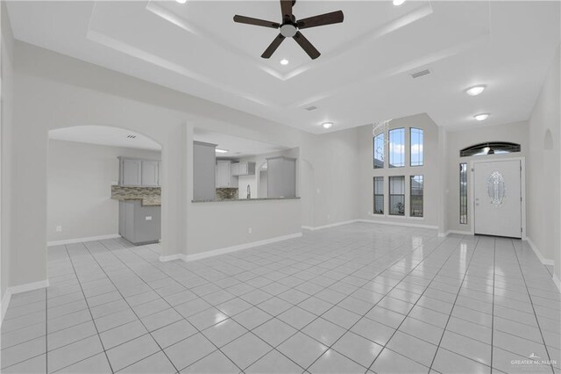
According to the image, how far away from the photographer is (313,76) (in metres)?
3.91

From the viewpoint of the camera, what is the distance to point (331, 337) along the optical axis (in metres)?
2.00

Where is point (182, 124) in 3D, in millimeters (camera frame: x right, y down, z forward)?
(-1755, -1125, 4328)

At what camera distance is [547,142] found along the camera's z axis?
12.5ft

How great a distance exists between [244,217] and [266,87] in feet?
8.66

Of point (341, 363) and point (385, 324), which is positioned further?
point (385, 324)

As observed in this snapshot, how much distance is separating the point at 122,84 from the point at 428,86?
486 cm

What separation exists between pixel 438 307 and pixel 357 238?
3764mm

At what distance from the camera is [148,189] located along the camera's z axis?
290 inches

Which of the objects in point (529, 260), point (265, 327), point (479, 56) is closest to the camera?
point (265, 327)

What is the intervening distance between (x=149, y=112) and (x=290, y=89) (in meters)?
2.43

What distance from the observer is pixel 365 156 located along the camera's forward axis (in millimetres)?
9773

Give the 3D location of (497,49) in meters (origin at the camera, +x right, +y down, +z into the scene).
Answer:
(2.69, -1.70, 2.99)

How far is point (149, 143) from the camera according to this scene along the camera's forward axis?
644 cm

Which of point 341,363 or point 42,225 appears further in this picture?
point 42,225

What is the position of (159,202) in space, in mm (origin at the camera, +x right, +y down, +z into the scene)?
(-2910, 370, 5820)

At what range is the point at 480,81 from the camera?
3.84 m

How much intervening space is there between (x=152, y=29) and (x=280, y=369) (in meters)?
3.60

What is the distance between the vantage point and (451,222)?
7156 mm

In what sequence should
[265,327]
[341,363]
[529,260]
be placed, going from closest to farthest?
[341,363], [265,327], [529,260]

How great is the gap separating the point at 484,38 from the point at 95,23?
451 cm

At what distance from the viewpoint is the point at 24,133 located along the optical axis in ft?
9.51

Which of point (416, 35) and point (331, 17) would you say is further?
point (416, 35)
